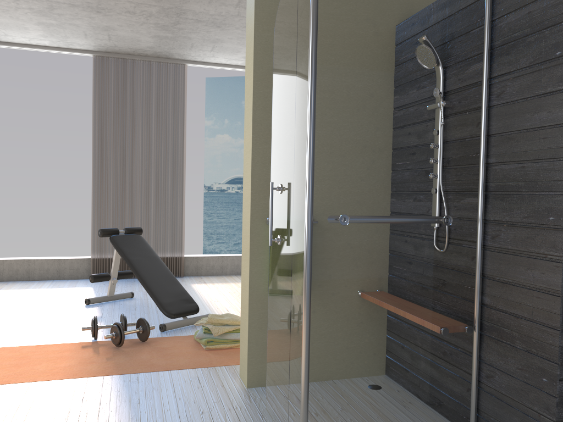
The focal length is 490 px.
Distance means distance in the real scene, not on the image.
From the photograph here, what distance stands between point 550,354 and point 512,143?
849 millimetres

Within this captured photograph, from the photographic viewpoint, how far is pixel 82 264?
6003 millimetres

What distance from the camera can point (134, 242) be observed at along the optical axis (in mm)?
4600

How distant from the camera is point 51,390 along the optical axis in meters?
2.68

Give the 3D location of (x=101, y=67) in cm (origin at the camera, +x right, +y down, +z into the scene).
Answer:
(-217, -174, 590)

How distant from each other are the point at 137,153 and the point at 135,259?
210cm

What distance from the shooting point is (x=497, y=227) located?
2.11m

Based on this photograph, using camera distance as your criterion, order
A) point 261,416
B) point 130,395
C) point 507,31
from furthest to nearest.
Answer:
point 130,395, point 261,416, point 507,31

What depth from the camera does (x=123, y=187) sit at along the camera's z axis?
6039mm

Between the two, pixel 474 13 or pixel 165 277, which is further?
pixel 165 277

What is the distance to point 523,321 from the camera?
1968 millimetres

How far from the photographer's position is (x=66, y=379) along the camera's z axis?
284 centimetres

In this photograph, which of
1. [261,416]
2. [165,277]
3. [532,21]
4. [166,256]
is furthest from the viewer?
[166,256]

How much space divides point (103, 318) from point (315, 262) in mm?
2885

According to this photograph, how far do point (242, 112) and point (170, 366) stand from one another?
3445 centimetres

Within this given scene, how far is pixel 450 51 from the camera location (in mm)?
2093

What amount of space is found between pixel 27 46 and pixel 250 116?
13.8ft

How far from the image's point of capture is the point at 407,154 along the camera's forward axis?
6.74 ft

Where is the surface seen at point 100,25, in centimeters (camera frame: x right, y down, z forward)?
(-182, -187, 490)

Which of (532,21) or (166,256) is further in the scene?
(166,256)

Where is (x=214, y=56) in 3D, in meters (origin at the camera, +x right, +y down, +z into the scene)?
(-0.82, -1.88, 5.94)

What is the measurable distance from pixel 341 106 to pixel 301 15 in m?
0.43

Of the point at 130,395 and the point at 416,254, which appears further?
the point at 130,395
